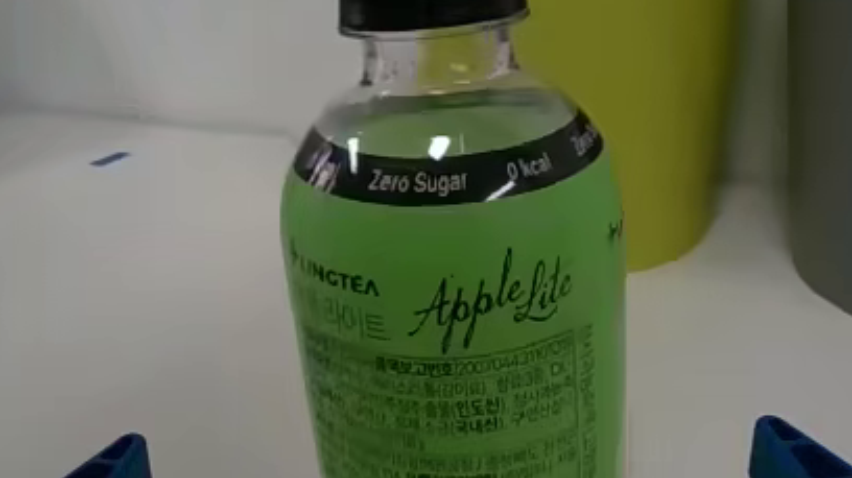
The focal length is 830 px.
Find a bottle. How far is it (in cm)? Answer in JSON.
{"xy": [454, 264], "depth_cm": 12.3}
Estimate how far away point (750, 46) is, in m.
0.510
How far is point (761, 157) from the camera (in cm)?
53.8
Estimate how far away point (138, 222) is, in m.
0.577
